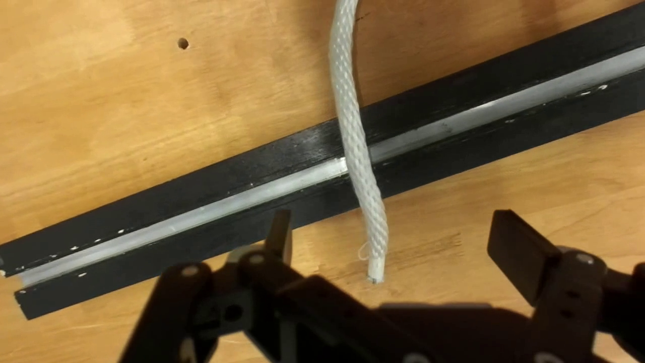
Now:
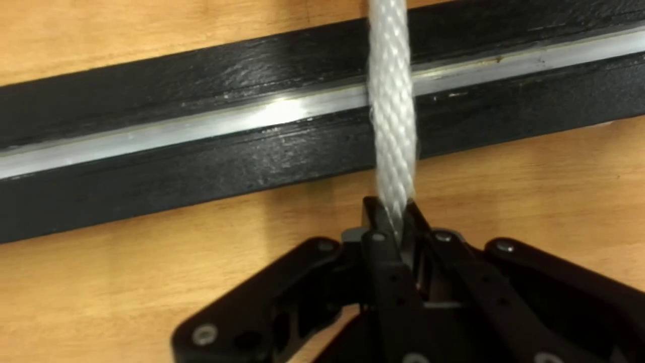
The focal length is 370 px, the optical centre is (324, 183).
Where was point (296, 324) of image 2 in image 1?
on the gripper
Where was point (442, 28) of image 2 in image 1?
[374, 121]
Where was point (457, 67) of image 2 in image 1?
[387, 144]
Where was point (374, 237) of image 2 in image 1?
on the gripper
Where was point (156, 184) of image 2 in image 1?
[225, 238]
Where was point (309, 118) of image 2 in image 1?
[302, 189]
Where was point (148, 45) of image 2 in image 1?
[189, 127]
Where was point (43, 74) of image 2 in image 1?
[129, 157]
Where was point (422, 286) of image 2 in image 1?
on the gripper
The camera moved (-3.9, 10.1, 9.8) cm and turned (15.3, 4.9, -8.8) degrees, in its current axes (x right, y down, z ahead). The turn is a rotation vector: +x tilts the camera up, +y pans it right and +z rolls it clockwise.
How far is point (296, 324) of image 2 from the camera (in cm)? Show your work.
Same point in image 1: it moves with the camera, so can't triangulate
Depth: about 10.6 cm
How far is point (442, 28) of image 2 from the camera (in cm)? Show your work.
Same point in image 1: (374, 121)
Lens distortion: small
With the camera's turn undone = (374, 121) rotated by (-15.3, -4.9, 8.8) degrees = (343, 226)
Parallax in y = 226 - 28 = 198 px
Pixels from centre = 226 - 183 = 43 px
Depth = (focal length * move down - pixels from centre * move ahead) / parallax = (370 * 10.1 - 43 * 9.8) / 198 = (3737 - 421.4) / 198 = 3315.6 / 198 = 16.7 cm
